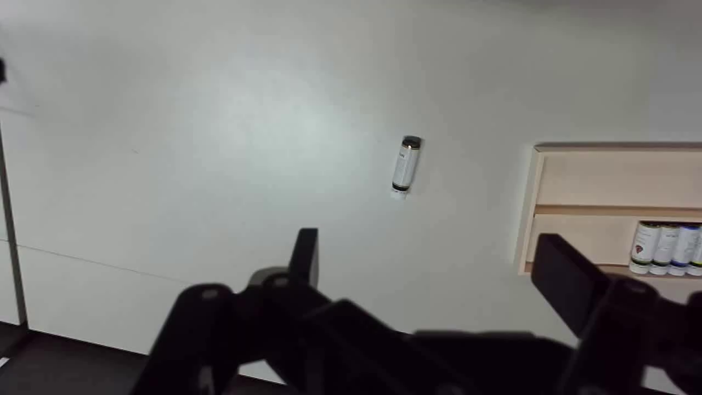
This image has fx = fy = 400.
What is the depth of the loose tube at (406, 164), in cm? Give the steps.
True size ≈ 7.9 cm
Edge pixels: (399, 193), (413, 136)
Size in the image = √((413 − 399)² + (193 − 136)²) = 59 px
Depth = focal length × true size ÷ size in the image = 400 × 7.9 ÷ 59 = 53.6 cm
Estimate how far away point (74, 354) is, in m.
0.717
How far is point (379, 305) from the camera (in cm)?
63.8
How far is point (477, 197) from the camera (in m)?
0.553
